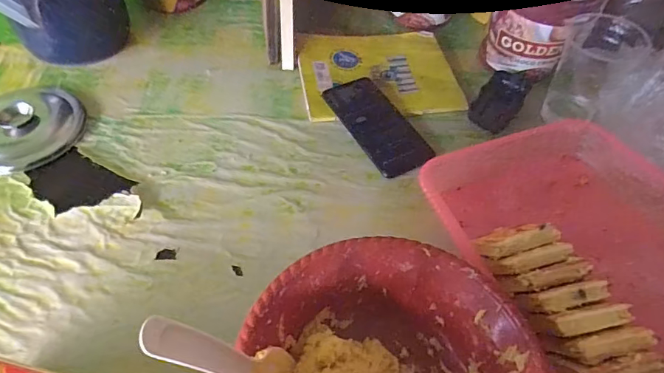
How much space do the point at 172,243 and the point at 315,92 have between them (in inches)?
10.34

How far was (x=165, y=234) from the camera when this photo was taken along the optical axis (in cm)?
43.5

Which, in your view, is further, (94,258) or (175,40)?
(175,40)

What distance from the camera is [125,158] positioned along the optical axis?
0.49 meters

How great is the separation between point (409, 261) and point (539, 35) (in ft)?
1.20

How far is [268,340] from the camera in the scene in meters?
0.32

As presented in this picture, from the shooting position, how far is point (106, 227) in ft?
1.43

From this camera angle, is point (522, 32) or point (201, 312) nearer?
point (201, 312)

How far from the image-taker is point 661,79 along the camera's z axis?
47.7 cm

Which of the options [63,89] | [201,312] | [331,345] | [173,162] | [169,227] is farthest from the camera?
[63,89]

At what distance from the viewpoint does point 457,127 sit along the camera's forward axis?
557 mm

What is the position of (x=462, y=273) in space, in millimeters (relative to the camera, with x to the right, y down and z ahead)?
(105, 70, 354)

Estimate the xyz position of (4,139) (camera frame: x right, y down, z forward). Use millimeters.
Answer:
(-373, -54, 503)

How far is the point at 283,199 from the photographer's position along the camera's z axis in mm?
470

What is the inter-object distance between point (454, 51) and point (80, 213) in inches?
21.58

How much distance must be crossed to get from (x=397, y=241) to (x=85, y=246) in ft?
0.97

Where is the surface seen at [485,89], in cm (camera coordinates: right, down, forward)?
(20.6, -13.0, 58.8)

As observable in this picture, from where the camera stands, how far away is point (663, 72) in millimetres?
479

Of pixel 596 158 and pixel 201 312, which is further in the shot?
pixel 596 158

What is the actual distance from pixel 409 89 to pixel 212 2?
355 millimetres

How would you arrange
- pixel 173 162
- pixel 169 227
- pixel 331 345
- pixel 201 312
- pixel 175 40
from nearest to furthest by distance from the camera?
pixel 331 345 < pixel 201 312 < pixel 169 227 < pixel 173 162 < pixel 175 40

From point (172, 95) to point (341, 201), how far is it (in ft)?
0.87

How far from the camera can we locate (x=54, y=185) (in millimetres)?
461
